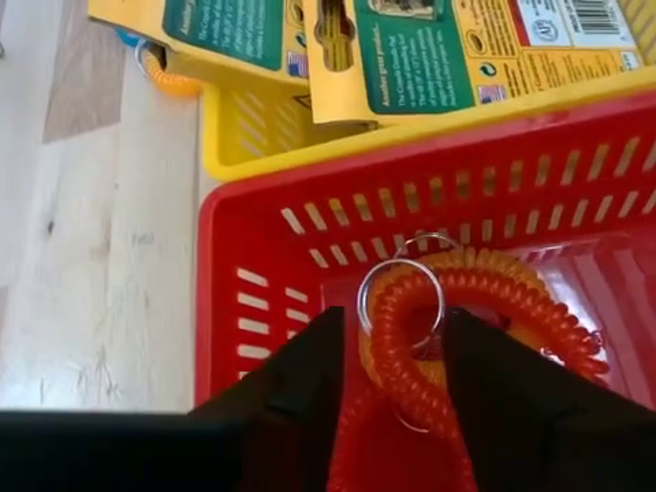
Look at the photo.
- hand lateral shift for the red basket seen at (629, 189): right: 6.9 cm
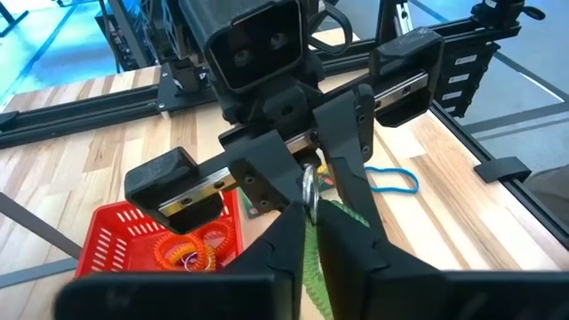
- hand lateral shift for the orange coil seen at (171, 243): left: 13.0 cm
